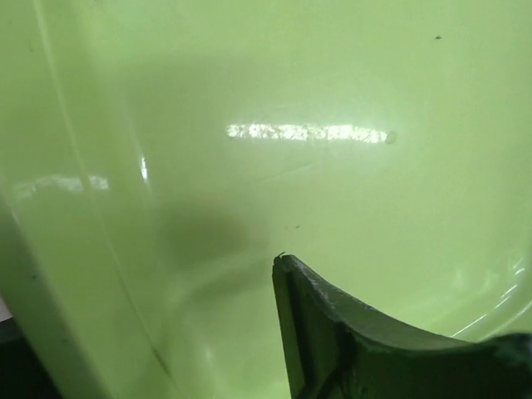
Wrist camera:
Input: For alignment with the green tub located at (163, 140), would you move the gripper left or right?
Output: left
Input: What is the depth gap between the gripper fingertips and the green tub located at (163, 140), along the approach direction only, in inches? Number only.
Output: 1.3
